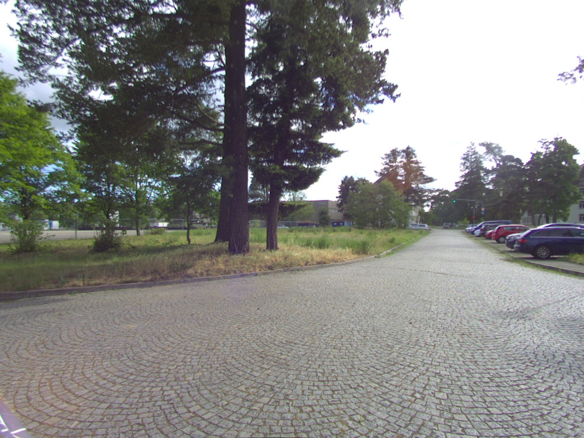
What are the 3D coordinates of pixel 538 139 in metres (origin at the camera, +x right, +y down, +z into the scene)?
(49.19, -15.45, 74.87)

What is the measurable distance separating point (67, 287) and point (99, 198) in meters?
23.3

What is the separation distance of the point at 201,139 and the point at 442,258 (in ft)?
39.6

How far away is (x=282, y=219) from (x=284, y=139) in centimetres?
331

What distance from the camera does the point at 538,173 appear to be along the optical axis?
68.2 m

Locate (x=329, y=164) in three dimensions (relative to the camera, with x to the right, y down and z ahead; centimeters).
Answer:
(151, -217, 1487)

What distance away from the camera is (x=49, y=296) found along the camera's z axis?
860 centimetres

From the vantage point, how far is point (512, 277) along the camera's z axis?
410 inches

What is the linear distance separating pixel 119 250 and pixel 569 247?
2054cm

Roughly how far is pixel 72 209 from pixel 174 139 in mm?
15011

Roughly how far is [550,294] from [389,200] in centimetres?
6806

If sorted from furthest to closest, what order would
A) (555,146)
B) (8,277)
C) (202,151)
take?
1. (555,146)
2. (202,151)
3. (8,277)

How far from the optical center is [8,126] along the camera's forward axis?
18896mm

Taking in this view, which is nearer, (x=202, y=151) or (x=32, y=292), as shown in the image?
(x=32, y=292)

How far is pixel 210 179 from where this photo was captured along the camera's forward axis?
1130 cm

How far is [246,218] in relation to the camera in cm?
1330

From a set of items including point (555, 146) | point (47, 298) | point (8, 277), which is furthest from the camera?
point (555, 146)

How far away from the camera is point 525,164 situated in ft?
223

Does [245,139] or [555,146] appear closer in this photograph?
[245,139]

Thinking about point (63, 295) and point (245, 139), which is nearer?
point (63, 295)

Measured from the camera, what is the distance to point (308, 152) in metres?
14.5

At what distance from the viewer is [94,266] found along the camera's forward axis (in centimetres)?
1175

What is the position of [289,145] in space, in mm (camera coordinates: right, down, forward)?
(-131, -2840, 14543)
